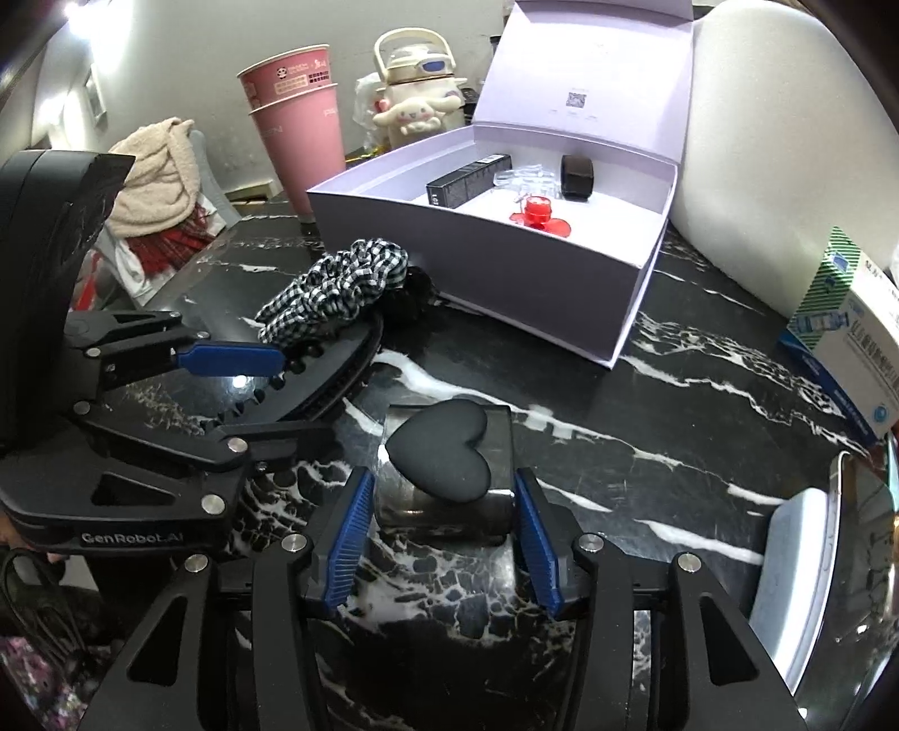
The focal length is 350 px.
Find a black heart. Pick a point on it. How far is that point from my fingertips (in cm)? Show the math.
Where the fingertips would meet: pixel (445, 479), depth ≈ 12.9 cm
Black heart: pixel (432, 452), depth ≈ 10.2 cm
Ahead = object depth − fingertip depth = 10.2 − 12.9 = -2.7 cm
Right of the fingertips ≈ -0.4 cm
Down from the fingertips ≈ -1.6 cm
Straight-line distance = √(ahead² + right² + down²) = √((-2.7)² + (-0.4)² + (-1.6)²) = 3.2 cm
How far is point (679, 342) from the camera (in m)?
0.162
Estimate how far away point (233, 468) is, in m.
0.095
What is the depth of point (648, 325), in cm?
17.2
